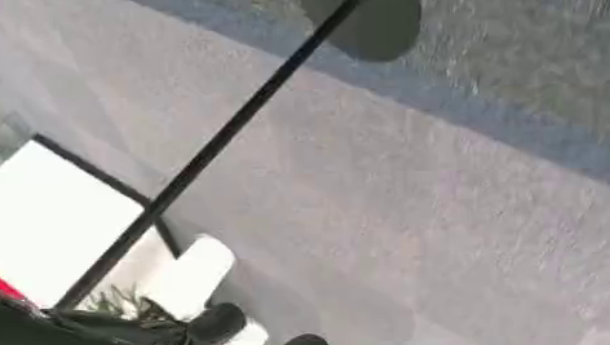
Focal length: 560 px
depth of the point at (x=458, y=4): 970 mm.
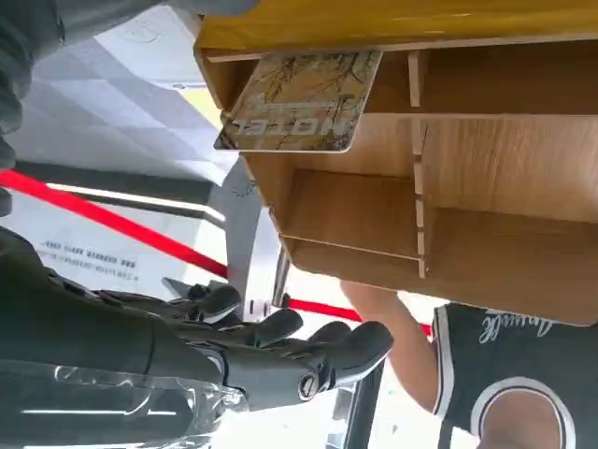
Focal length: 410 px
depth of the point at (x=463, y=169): 238 mm.
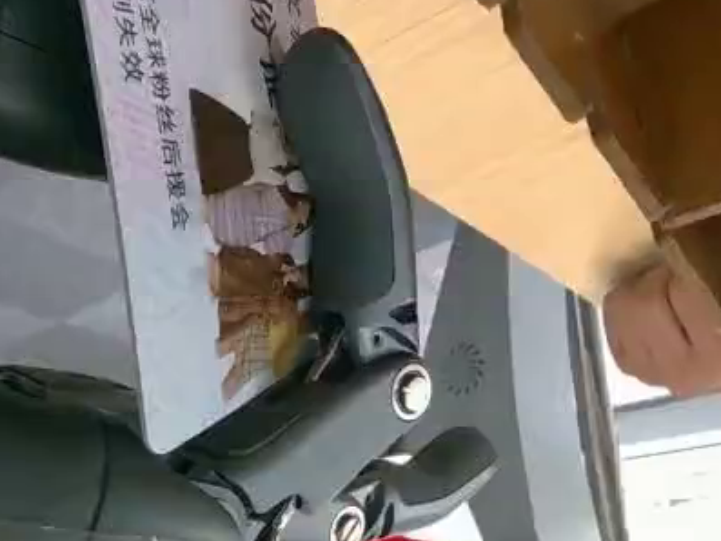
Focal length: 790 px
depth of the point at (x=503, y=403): 1311 mm.
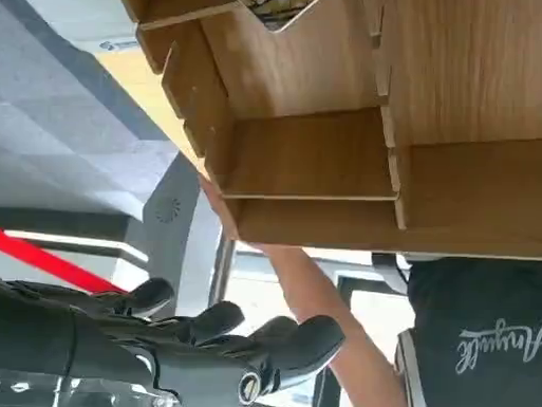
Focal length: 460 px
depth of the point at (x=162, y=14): 191 mm.
